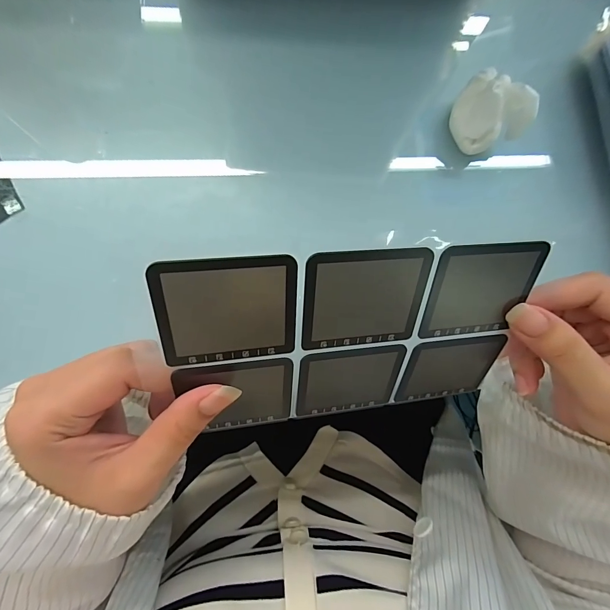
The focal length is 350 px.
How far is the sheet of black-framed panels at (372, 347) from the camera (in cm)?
17.0
